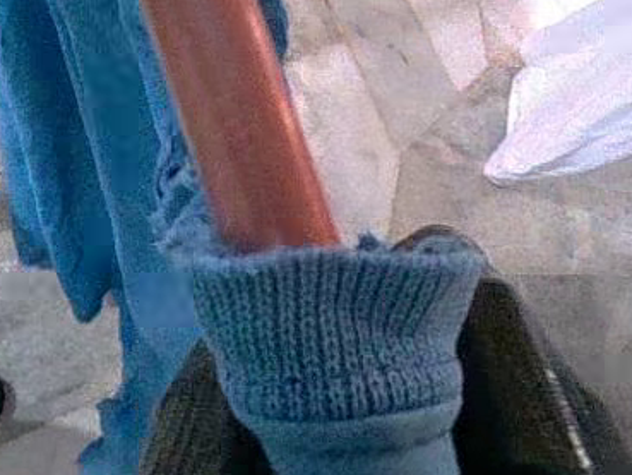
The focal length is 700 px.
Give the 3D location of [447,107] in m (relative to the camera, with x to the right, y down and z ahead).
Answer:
(0.172, -0.170, 0.913)

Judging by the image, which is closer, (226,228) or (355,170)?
(226,228)

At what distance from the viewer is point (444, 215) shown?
0.88m

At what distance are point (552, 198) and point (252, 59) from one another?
3.013 ft

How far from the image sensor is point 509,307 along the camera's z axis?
7.4 cm

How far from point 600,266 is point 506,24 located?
35.6 centimetres

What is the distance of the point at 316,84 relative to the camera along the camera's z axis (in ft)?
2.86

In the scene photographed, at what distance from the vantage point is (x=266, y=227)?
0.07m

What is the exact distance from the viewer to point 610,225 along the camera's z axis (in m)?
0.94

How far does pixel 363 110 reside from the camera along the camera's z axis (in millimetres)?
880

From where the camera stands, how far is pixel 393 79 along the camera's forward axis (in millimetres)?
901

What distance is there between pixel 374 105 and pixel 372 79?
0.04 metres

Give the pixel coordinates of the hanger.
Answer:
(209,57)

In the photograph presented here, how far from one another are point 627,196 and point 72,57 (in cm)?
95.4

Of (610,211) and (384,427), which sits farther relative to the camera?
(610,211)

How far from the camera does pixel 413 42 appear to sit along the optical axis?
36.33 inches

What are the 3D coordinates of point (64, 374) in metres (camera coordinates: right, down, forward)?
(-0.264, 0.144, 0.717)
